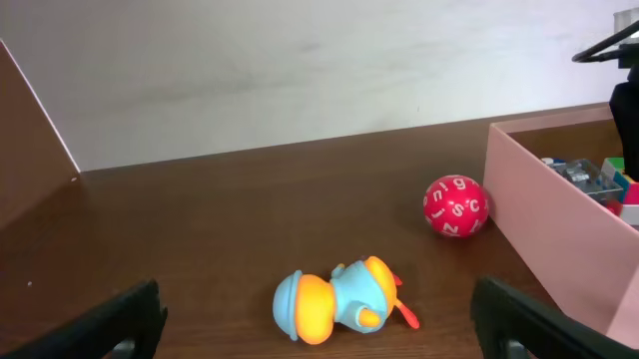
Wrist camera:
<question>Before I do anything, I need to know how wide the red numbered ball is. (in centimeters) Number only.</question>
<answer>6.1</answer>
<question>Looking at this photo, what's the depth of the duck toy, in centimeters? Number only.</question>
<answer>24.9</answer>
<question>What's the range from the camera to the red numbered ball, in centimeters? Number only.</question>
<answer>31.8</answer>
